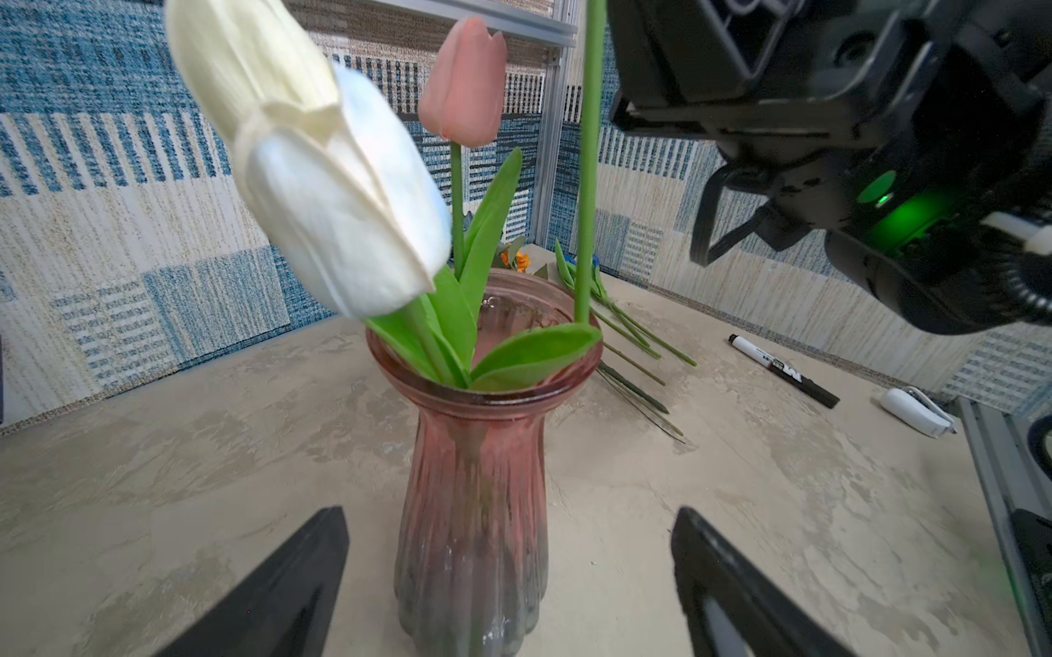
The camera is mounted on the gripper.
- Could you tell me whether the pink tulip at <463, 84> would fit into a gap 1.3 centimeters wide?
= No
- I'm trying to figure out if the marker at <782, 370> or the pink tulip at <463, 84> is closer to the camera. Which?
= pink tulip
